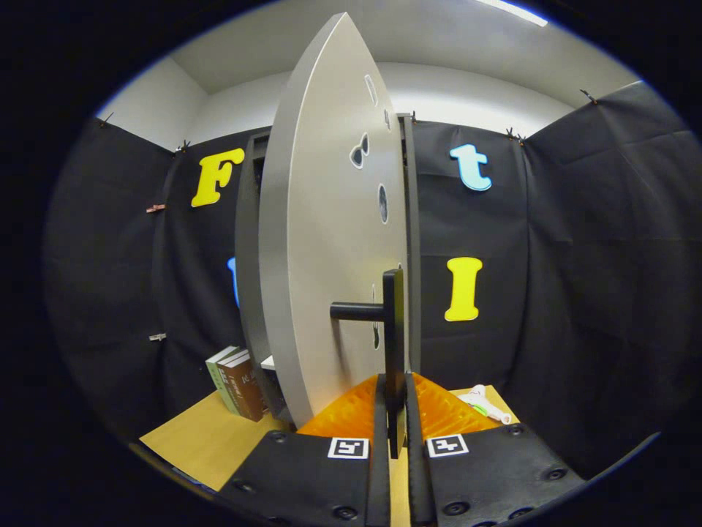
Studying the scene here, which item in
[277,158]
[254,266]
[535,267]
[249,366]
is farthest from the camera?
[535,267]

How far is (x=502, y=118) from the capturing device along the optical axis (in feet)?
2.836

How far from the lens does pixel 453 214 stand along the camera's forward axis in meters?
0.879

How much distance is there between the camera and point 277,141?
0.095 metres

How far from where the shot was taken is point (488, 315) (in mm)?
864

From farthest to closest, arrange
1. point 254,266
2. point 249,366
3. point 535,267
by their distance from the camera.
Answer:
1. point 535,267
2. point 249,366
3. point 254,266

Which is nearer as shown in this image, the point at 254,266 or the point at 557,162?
the point at 254,266

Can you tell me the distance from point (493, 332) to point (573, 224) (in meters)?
0.637

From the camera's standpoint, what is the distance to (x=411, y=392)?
10.6cm

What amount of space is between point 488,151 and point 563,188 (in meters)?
0.401

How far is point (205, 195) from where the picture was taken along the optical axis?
2.764 feet

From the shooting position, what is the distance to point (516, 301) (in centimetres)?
85.0

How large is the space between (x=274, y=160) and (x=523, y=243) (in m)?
1.088

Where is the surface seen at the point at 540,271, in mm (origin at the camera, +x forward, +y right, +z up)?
(793, 805, -33)

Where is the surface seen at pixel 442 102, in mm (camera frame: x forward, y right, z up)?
(888, 408, 959)

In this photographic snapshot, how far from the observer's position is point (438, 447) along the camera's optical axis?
53 millimetres

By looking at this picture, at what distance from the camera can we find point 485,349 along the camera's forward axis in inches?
33.98

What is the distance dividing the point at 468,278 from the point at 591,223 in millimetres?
579

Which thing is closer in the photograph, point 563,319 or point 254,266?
point 254,266

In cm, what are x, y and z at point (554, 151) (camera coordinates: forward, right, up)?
(65.1, 85.6, 59.6)

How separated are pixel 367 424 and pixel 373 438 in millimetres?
13

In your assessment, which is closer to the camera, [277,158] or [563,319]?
[277,158]

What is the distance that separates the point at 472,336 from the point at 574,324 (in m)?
0.450
